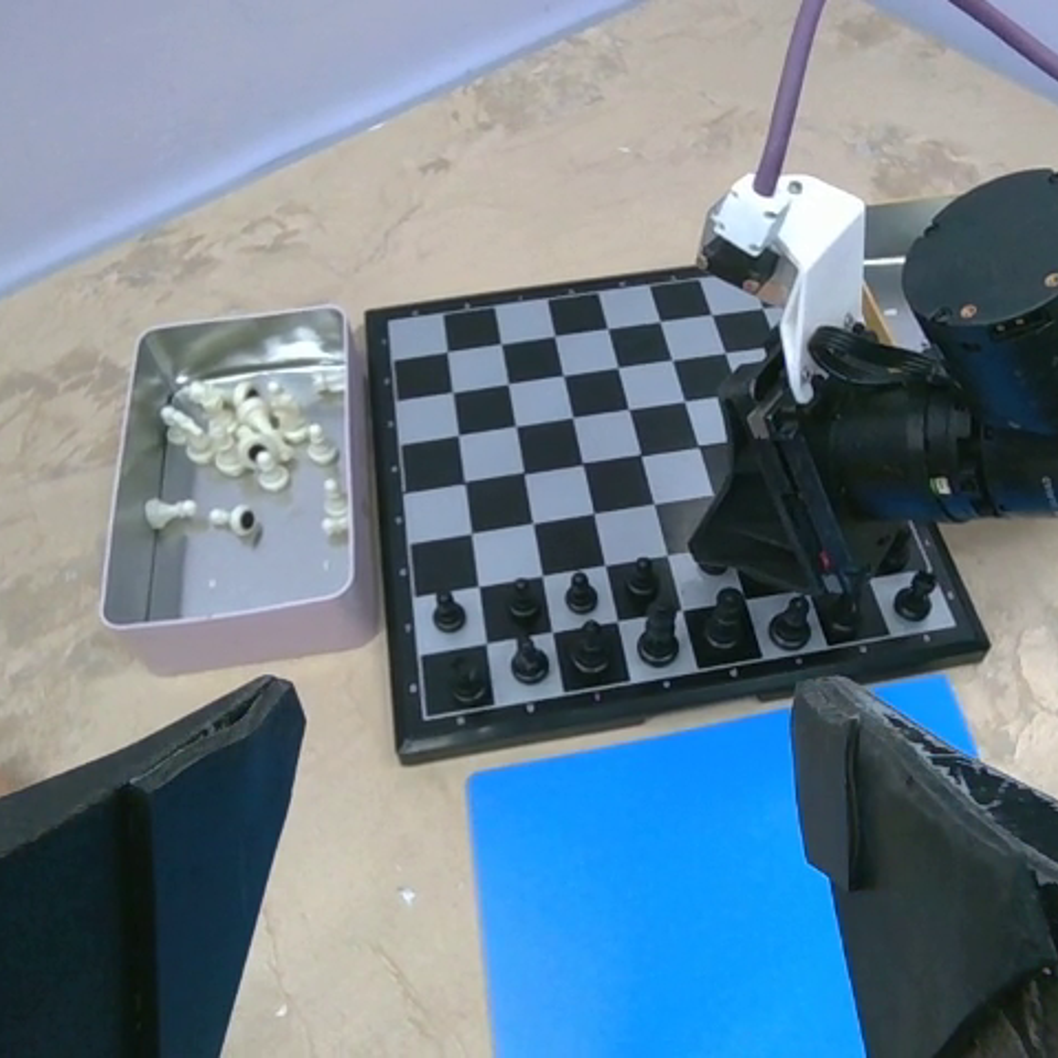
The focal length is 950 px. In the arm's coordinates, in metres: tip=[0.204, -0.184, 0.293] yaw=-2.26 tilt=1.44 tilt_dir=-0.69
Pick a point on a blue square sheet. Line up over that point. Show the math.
Blue square sheet: at (660, 931)
Going straight down, the gripper lands at: (596, 996)
Gap right in the picture ≈ 0.027 m
Gap up in the picture ≈ 0.024 m
Picture right, in the arm's axes = (cos(yaw), sin(yaw)) = (cos(-2.26), sin(-2.26)) = (-0.636, -0.772)
Picture up, in the arm's axes = (-sin(yaw), cos(yaw)) = (0.772, -0.636)
Move = gap right × picture right + gap up × picture up = 0.027 × (-0.636, -0.772) + 0.024 × (0.772, -0.636) = (0.001, -0.036) m
New position = tip + move = (0.204, -0.184) + (0.001, -0.036) = (0.205, -0.220) m
Length of the move = √(0.001² + (-0.036)²) = 0.036 m
Already lined up (within 0.02 m)? 0.036 ≥ 0.02, so no
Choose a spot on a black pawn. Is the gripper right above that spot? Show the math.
Black pawn: at (583, 596)
Going straight down, the gripper lands at: (596, 996)
Gap right in the picture ≈ -0.006 m
Gap up in the picture ≈ 0.171 m
Picture right, in the arm's axes = (cos(yaw), sin(yaw)) = (cos(-2.26), sin(-2.26)) = (-0.636, -0.772)
Picture up, in the arm's axes = (-sin(yaw), cos(yaw)) = (0.772, -0.636)
Move = gap right × picture right + gap up × picture up = -0.006 × (-0.636, -0.772) + 0.171 × (0.772, -0.636) = (0.136, -0.104) m
New position = tip + move = (0.204, -0.184) + (0.136, -0.104) = (0.340, -0.288) m
Length of the move = √(0.136² + (-0.104)²) = 0.171 m
Lined up (within 0.02 m)? 0.171 ≥ 0.02, so no
